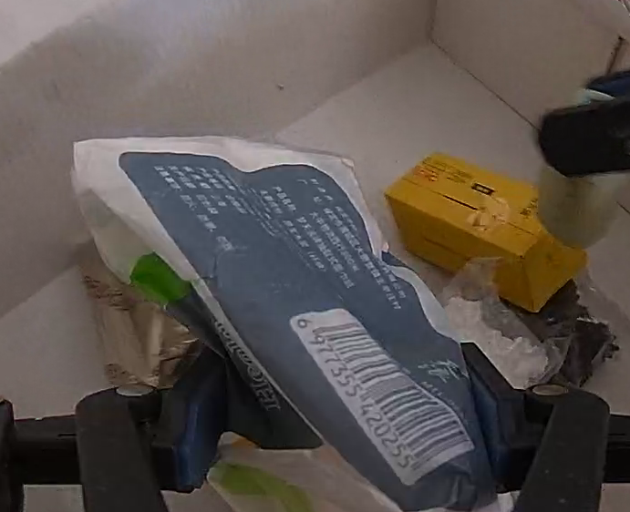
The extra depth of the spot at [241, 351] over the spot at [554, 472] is 3 centimetres.
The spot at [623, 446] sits 9 centimetres from the camera.
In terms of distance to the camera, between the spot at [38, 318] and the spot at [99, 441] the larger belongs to the spot at [38, 318].
